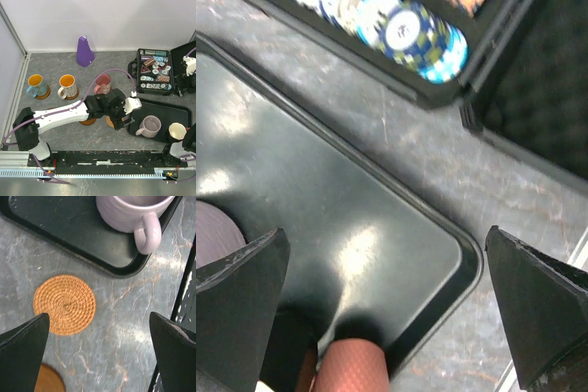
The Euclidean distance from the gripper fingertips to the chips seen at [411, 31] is 16 cm.
